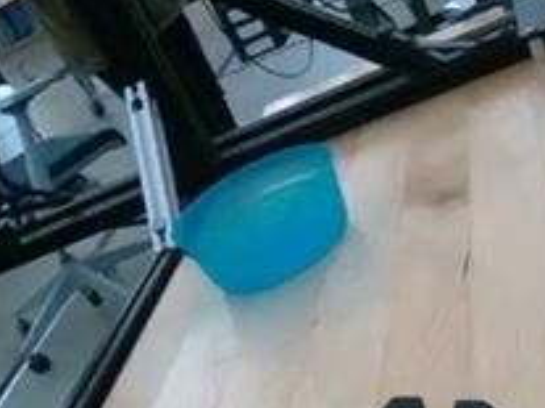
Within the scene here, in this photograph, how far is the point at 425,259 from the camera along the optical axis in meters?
0.46

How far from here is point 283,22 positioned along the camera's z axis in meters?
0.71

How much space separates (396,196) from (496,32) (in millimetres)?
210

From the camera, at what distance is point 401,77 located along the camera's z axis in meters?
0.71

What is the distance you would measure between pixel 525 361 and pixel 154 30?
494 millimetres

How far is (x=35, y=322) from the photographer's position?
3.17 m

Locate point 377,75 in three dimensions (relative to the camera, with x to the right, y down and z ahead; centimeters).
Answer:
(9.0, -10.7, 72.9)

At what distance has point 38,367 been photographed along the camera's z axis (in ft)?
9.29

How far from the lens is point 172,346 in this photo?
1.730 feet

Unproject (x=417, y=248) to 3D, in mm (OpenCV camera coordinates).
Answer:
(83, 26, 481)

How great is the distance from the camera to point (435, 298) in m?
0.42

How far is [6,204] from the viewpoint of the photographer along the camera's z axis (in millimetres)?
868

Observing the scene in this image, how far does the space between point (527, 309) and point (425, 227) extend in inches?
5.16

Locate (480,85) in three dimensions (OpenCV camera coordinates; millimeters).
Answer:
(163, -91, 664)

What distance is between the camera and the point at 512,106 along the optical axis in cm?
59.6
